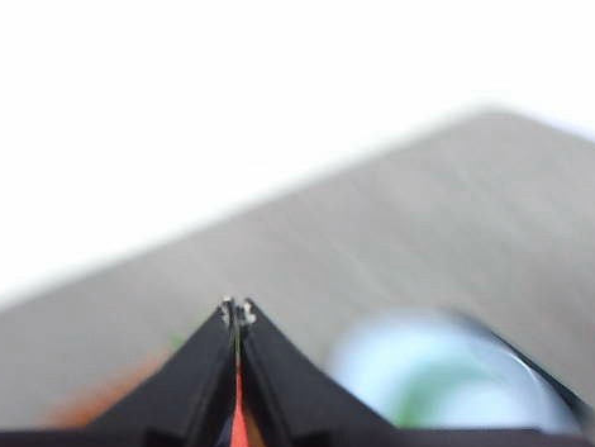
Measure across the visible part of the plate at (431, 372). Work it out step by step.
Real size ≈ 22.2 cm
Opposite edges: (328, 366), (546, 372)
Apparent size = √((546 − 328)² + (372 − 366)²) = 218 px
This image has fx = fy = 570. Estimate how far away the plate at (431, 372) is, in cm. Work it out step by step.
Depth = focal length × real size / apparent size = 570 × 22.2 / 218 = 58.0 cm
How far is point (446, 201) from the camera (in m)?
0.867
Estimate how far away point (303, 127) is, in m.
0.933
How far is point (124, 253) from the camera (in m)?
0.826
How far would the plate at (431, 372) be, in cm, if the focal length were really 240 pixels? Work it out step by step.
Depth = focal length × real size / apparent size = 240 × 22.2 / 218 = 24.4 cm
